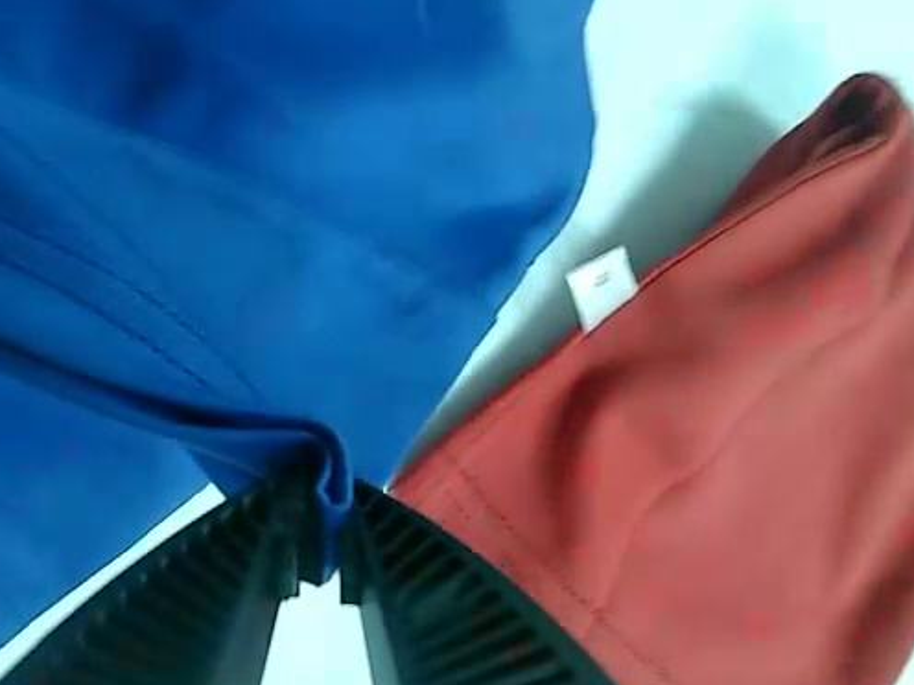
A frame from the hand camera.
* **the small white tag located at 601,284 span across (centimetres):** 1.5
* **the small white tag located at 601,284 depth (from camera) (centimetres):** 19.7
